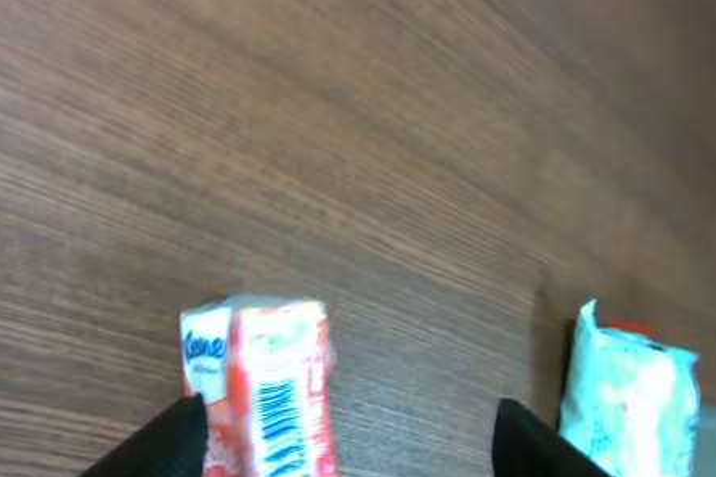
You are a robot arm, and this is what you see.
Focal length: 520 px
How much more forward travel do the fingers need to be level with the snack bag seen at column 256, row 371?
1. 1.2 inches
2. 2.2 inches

1. 1.2 inches

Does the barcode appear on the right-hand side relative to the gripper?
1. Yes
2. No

2. No

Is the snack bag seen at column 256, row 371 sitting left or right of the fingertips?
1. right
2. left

2. left

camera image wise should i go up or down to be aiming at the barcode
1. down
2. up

1. down

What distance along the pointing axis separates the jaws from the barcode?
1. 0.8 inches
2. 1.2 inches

1. 0.8 inches

